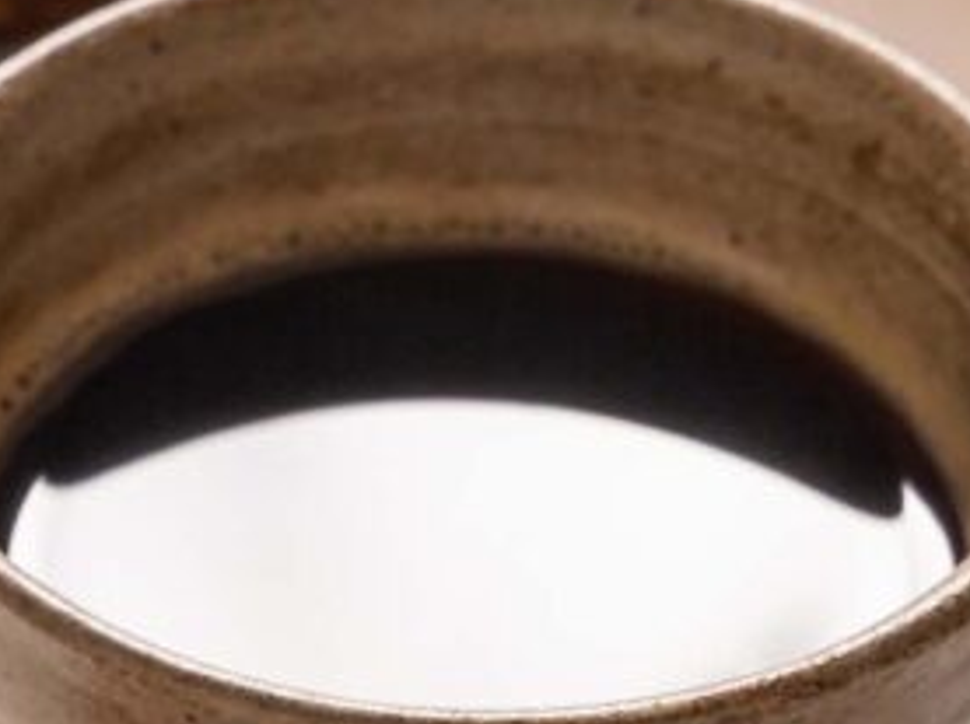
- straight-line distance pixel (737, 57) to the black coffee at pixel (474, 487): 0.039 m.
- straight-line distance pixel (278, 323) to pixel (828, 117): 0.048 m.
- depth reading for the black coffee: 0.485 m.
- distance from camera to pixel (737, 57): 0.480 m.
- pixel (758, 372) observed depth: 0.489 m.
